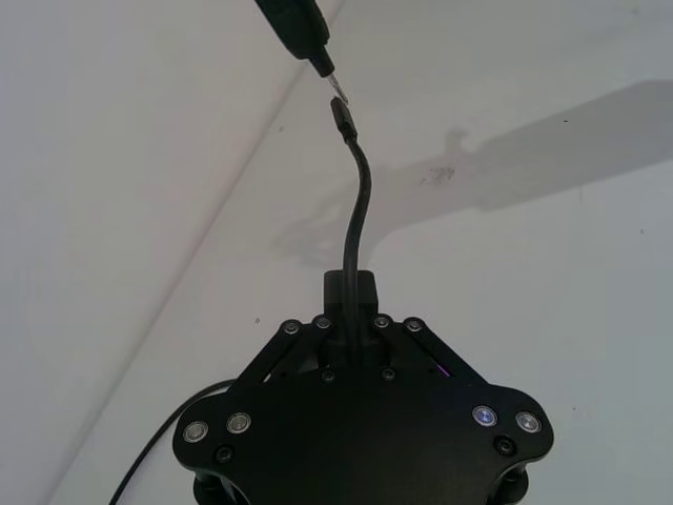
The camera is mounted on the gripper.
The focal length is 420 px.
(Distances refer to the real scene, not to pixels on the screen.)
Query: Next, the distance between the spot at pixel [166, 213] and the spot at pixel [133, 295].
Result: about 10 cm
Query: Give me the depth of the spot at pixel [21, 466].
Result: about 36 cm
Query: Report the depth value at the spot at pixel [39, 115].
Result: about 39 cm
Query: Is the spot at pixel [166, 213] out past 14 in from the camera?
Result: yes
